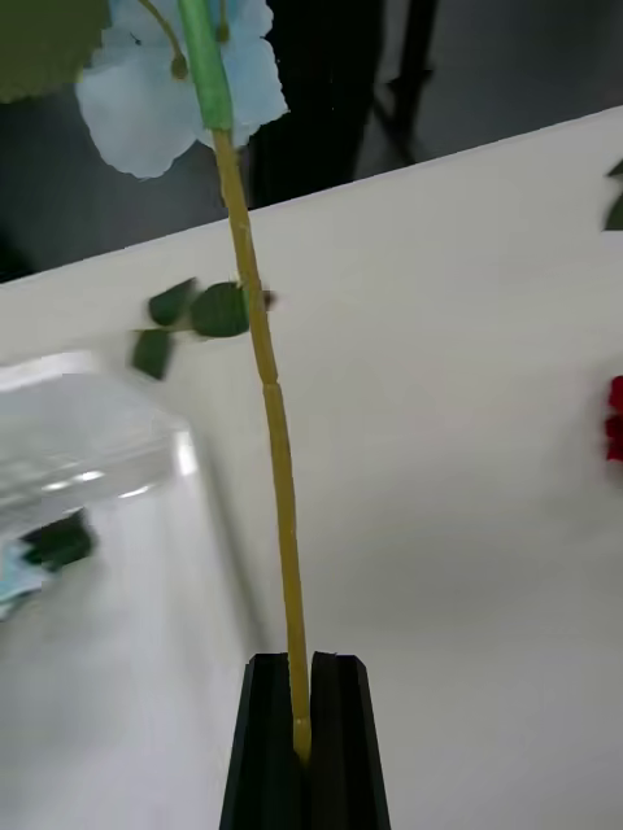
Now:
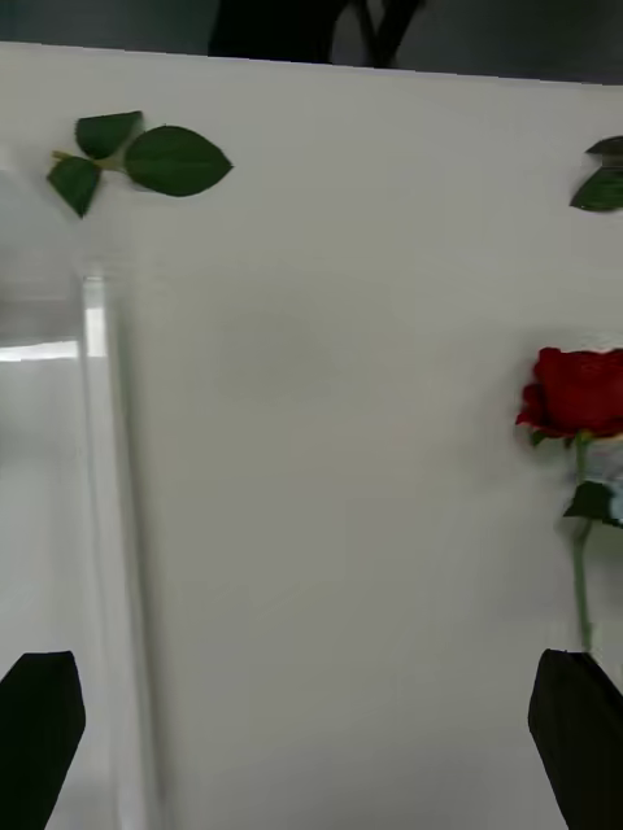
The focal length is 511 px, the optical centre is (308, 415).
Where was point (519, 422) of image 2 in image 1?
[609, 458]
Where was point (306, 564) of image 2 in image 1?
[420, 644]
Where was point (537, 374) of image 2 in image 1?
[614, 405]
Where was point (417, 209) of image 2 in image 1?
[449, 283]
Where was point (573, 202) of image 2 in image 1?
[606, 227]
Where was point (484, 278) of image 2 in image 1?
[532, 326]
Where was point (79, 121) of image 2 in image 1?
[149, 300]
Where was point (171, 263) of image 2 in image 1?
[242, 393]
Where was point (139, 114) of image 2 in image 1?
[194, 280]
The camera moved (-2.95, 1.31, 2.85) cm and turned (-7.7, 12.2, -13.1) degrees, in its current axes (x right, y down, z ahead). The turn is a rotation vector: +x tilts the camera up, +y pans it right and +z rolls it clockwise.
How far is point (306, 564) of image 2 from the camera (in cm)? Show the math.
Match in image 1: (420, 644)
Lens distortion: small
Corrected for the turn = (420, 644) rotated by (7.7, -12.2, 13.1) degrees = (264, 570)
Shift in x = 264 - 306 = -42 px
Pixels from centre = 264 - 308 = -44 px
Depth = (focal length * move right - pixels from centre * move ahead) / shift = (511 * (-2.95) - (-44) * 2.85) / (-42) = (-1507.45 - (-125.4)) / (-42) = -1382.05 / (-42) = 32.9 cm
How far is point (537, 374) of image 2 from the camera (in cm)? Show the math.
Match in image 1: (614, 405)
Lens distortion: small
Corrected for the turn = (614, 405) rotated by (7.7, -12.2, 13.1) degrees = (485, 392)
Shift in x = 485 - 537 = -52 px
Pixels from centre = 485 - 308 = 177 px
Depth = (focal length * move right - pixels from centre * move ahead) / shift = (511 * (-2.95) - 177 * 2.85) / (-52) = (-1507.45 - 504.45) / (-52) = -2011.9 / (-52) = 38.7 cm
